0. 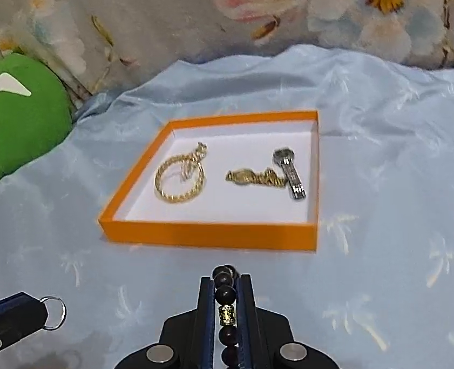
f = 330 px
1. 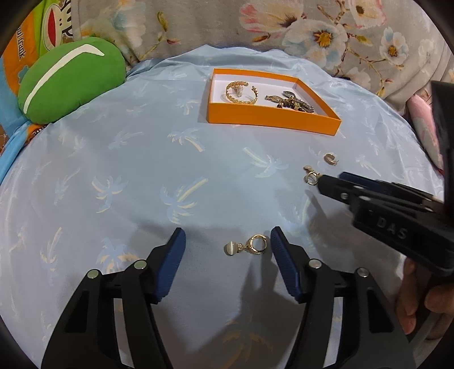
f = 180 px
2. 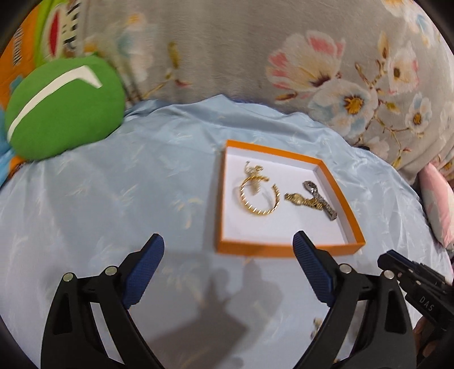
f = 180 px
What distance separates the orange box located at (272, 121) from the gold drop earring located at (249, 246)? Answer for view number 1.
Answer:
Just about 17.7 centimeters.
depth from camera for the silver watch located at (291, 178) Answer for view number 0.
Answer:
The camera is 34.3 centimeters from the silver watch located at (291, 178).
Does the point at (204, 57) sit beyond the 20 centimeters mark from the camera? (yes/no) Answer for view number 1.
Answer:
yes
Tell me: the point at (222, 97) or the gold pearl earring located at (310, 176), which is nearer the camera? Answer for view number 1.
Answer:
The gold pearl earring located at (310, 176) sits closer.
